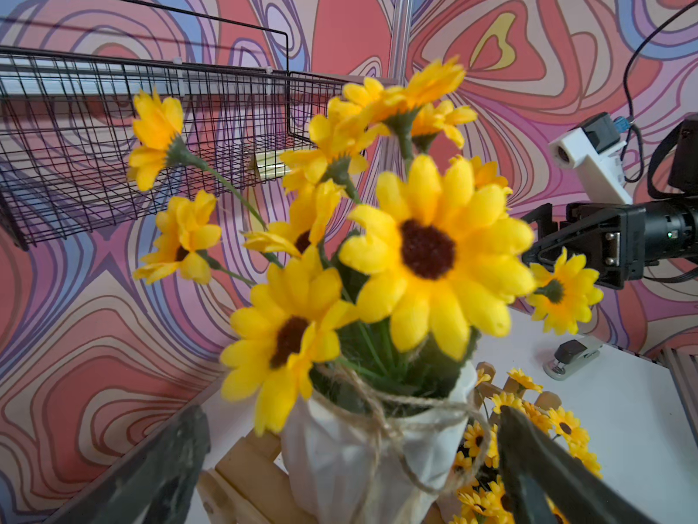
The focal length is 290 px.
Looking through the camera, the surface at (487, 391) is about 354 mm away.
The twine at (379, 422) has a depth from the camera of 94 mm.
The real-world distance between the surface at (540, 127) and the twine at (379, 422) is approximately 749 mm.
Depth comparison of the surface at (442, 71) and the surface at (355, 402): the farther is the surface at (355, 402).
